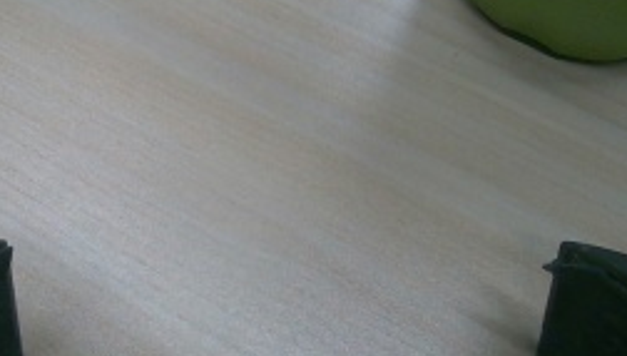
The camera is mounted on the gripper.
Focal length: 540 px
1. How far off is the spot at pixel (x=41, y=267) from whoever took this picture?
3.8 in
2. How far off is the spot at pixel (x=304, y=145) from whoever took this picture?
4.8 in
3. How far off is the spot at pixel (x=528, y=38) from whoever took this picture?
5.8 in
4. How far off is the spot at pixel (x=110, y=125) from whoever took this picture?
4.6 in
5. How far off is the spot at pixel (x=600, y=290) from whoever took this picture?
3.1 in
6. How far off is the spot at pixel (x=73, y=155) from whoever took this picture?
4.4 in
